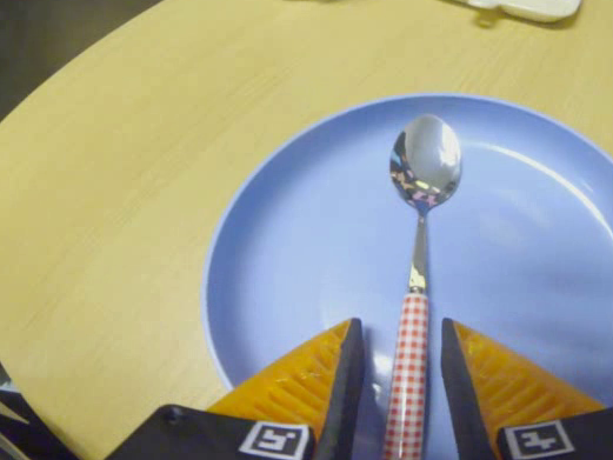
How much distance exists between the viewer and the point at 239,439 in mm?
76

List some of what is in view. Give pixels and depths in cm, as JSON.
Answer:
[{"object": "plate", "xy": [546, 255], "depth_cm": 15.2}, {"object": "spoon", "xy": [414, 291], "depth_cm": 15.7}]

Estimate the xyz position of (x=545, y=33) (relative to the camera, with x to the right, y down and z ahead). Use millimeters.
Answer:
(196, -192, 241)

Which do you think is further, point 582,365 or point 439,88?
point 439,88

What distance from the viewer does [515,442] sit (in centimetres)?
6.2

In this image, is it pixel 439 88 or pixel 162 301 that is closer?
pixel 162 301

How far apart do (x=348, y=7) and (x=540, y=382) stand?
0.374 meters

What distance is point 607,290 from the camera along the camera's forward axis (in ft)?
0.432

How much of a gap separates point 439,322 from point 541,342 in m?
0.046

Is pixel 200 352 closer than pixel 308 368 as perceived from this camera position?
No

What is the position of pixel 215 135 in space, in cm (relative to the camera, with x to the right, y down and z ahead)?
(-6.5, -7.1, 25.7)

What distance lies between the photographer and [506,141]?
0.597ft

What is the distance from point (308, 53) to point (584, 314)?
284 mm

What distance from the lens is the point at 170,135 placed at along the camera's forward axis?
0.271m

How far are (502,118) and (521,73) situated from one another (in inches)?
3.41

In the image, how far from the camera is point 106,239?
0.776 feet

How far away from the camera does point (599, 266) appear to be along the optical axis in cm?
13.8

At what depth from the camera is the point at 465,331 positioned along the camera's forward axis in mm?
132
